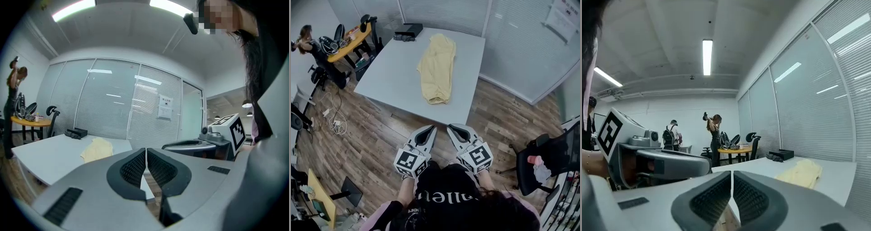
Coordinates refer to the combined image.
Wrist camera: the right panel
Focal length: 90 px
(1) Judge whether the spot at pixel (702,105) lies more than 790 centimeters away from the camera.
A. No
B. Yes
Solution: A
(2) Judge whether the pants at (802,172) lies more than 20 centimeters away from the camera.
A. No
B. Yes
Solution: B
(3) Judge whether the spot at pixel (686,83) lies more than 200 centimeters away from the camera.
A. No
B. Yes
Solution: B
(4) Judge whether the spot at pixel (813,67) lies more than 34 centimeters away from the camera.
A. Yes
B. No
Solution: A
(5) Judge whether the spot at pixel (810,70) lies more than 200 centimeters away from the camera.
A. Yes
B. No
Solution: B
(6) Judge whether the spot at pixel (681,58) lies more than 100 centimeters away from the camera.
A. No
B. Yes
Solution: B
